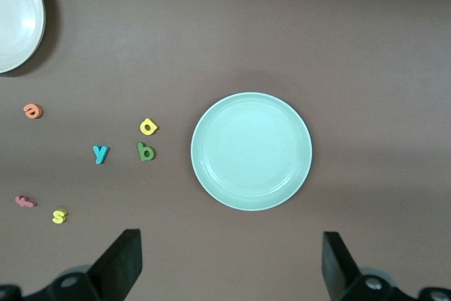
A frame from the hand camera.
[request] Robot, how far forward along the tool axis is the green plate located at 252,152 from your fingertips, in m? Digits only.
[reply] 0.36
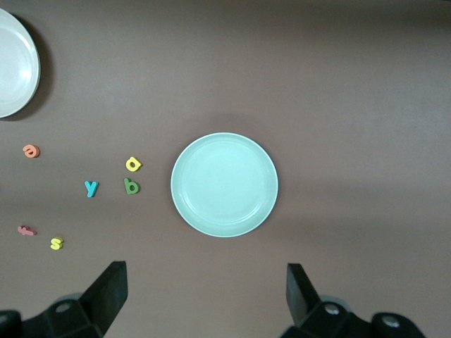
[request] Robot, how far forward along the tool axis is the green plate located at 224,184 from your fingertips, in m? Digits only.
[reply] 0.36
